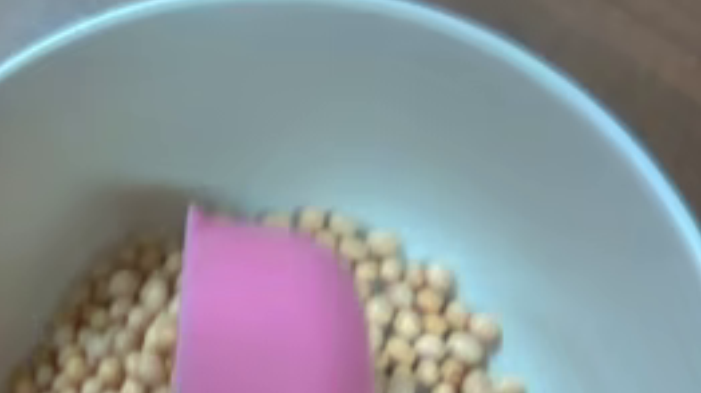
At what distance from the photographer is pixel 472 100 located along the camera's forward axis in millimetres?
182

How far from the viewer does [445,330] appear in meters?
0.209

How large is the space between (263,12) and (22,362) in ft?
0.337

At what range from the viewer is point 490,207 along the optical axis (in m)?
0.197

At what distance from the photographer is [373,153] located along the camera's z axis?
20.6 centimetres

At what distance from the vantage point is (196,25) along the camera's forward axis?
186 millimetres

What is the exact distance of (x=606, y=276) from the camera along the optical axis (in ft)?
0.577

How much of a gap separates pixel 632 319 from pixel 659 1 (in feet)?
0.542

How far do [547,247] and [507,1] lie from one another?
0.460 feet

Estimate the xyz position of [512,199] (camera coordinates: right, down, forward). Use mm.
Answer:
(33, 1, 191)

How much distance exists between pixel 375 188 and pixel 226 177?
3.7 centimetres

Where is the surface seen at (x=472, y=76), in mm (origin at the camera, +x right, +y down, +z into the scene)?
(23, -23, 179)

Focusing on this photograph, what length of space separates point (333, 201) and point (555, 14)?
0.126m

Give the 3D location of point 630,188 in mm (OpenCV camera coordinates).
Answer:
(48, -1, 164)

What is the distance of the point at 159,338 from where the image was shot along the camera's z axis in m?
0.199

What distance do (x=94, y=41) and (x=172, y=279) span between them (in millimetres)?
63

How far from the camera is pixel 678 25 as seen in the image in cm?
30.1

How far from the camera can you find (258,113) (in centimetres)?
20.3
